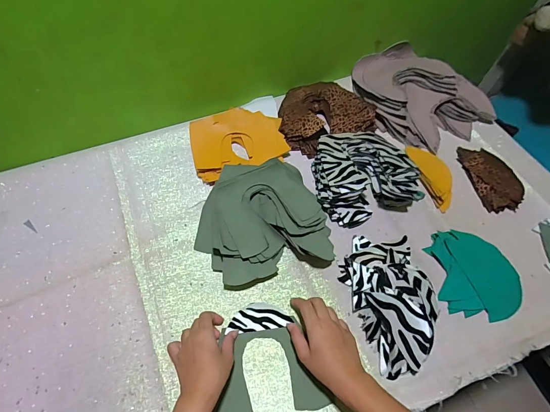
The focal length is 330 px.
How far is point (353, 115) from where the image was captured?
690 mm

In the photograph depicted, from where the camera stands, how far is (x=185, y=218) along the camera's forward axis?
0.57 m

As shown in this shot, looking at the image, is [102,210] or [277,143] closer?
[102,210]

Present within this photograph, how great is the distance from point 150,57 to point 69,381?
1.719ft

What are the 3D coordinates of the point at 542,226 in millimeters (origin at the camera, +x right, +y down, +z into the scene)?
(444, 34, 596)

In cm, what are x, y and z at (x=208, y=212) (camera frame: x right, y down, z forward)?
(-11.6, 1.2, 55.0)

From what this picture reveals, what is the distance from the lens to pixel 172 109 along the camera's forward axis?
65.0 centimetres

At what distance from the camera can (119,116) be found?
614 mm

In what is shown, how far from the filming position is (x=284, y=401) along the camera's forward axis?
0.44 metres

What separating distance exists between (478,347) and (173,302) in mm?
451

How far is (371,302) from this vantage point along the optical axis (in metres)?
0.48

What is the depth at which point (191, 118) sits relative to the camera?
0.68 metres

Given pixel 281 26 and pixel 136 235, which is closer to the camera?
pixel 136 235

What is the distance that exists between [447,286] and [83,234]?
0.61 m

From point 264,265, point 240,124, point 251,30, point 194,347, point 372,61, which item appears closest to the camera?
point 194,347

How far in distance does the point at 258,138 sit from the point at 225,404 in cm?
46.3

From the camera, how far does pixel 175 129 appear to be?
2.189ft

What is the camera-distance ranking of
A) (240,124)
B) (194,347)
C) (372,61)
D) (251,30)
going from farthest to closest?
(372,61) → (240,124) → (251,30) → (194,347)

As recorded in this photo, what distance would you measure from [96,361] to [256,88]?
578mm

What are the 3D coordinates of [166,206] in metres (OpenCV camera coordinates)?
(-0.203, 0.001, 0.584)

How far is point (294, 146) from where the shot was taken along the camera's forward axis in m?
0.67

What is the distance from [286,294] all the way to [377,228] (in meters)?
0.20

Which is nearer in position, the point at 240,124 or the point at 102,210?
the point at 102,210
